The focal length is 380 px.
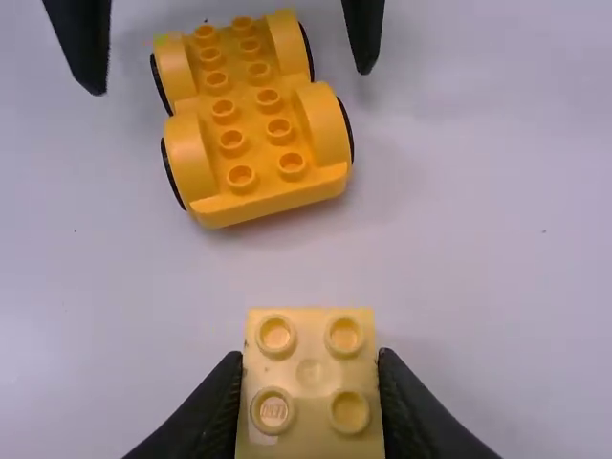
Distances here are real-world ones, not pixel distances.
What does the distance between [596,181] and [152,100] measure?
0.18m

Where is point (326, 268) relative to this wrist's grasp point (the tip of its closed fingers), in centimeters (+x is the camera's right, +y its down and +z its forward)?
(0.6, -2.3, 3.0)

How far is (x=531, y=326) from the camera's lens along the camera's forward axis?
4.40 inches

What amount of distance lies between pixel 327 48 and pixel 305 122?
0.284 feet

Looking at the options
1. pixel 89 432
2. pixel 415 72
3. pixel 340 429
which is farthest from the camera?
pixel 415 72

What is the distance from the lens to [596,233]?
126mm

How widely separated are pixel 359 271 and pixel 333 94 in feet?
0.19

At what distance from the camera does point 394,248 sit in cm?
12.7

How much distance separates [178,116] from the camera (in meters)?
0.12

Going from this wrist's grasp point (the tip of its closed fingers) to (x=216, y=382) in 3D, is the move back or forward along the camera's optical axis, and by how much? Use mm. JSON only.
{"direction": "back", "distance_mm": 21}

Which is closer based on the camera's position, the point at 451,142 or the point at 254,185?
the point at 254,185

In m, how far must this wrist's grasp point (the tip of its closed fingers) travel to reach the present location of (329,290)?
0.03

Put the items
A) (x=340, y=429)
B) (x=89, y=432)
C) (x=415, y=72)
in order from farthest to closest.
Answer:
(x=415, y=72) > (x=89, y=432) > (x=340, y=429)

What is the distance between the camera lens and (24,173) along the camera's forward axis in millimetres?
153

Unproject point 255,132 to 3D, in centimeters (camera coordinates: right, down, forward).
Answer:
(-1.7, -3.4, 12.7)

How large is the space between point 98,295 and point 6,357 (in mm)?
31

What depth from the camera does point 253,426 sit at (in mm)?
81

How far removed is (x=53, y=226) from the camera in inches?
5.47

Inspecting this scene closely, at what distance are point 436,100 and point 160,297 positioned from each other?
136 mm

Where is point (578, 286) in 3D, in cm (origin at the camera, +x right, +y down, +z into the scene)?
(8.6, 1.7, 11.7)

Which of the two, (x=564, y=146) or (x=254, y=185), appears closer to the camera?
(x=254, y=185)

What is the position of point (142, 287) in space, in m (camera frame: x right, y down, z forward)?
(-0.055, 0.018, 0.124)

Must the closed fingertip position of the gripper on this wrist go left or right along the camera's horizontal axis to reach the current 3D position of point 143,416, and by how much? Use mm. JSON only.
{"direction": "left", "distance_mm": 47}

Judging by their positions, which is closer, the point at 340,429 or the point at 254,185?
the point at 340,429

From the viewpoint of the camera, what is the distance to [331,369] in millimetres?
87

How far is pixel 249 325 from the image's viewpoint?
0.09 metres

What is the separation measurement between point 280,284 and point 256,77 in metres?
0.08
